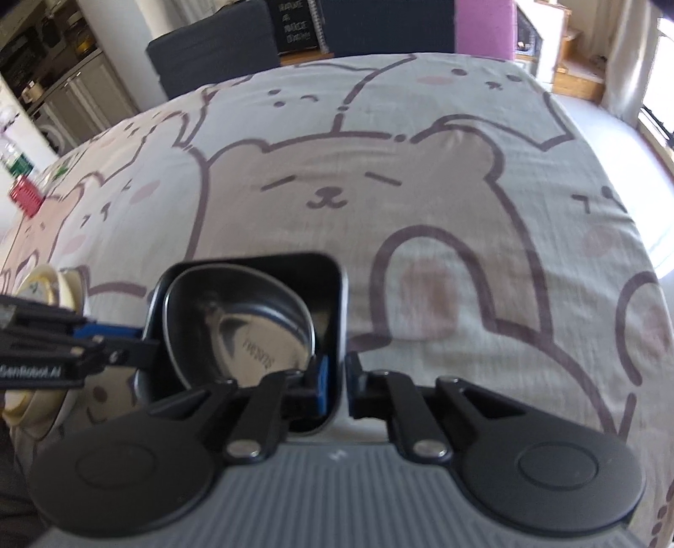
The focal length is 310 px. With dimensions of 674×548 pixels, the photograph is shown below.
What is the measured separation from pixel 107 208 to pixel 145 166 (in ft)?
0.268

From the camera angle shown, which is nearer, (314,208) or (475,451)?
(475,451)

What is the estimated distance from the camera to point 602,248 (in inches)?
7.81

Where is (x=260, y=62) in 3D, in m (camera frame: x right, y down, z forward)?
(-0.221, -0.650, 0.721)

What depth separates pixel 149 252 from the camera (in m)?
0.282

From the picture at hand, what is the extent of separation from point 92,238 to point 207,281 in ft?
0.975

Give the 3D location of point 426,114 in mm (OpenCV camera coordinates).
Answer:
(102, -197, 309)

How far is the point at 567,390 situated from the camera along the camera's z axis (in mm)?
160

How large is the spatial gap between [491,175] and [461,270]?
112 mm

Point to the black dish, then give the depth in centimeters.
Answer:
(295, 264), 16.1 centimeters

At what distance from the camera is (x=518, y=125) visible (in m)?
0.282

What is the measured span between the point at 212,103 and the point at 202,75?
49.9 centimetres

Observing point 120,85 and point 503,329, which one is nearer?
point 503,329

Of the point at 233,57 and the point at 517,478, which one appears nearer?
the point at 517,478

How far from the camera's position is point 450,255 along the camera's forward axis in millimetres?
223

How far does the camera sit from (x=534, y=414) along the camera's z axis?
6.0cm

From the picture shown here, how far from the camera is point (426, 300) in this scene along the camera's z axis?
210mm

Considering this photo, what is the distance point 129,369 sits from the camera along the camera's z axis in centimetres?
22.4
